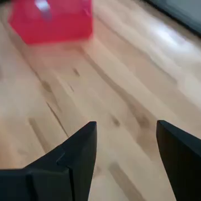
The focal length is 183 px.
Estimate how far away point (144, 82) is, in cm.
36.3
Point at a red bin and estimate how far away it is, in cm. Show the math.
Position in the image: (50, 19)
Opposite edges: (9, 22), (92, 22)
Size in the image = 92 − 9 = 83 px
Real size ≈ 18.1 cm
Depth = focal length × real size / size in the image = 183 × 18.1 / 83 = 39.9 cm
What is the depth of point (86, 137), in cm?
8.3
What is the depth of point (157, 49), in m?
0.408
